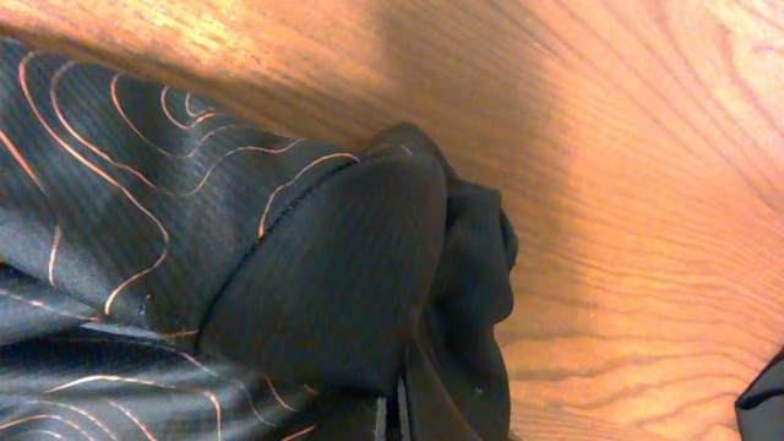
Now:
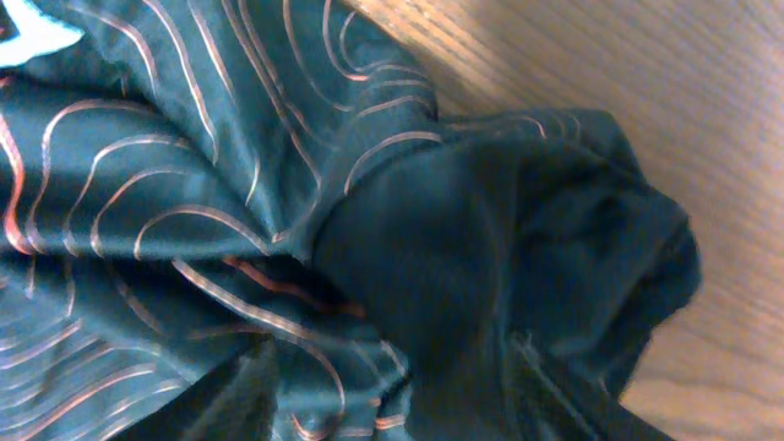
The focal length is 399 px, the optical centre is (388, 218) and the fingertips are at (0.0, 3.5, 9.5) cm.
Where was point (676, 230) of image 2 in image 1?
[500, 221]
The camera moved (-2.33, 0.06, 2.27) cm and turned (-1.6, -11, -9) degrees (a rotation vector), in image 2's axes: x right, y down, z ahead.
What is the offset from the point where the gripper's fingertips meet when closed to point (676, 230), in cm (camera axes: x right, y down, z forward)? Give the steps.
Match in image 1: (500, 221)
Lens distortion: small
Without the rotation = (500, 221) rotated by (1.6, 11, 9) degrees = (587, 235)
Disparity in x = 587 − 676 = -89 px
Pixels from centre = 587 − 388 = 199 px
Depth = (focal length × move right − pixels from centre × move ahead) ÷ disparity = (399 × (-2.33) − 199 × 2.27) ÷ (-89) = (-929.67 − 451.73) ÷ (-89) = -1381.4 ÷ (-89) = 15.5 cm
Right of the camera ≈ 11.4 cm
Down from the camera ≈ 0.5 cm
Offset = (right, down, depth) − fingertips = (11.4, 0.5, 15.5) − (0.0, 3.5, 9.5) = (11.4, -3.0, 6.0) cm
Between the fingers? no
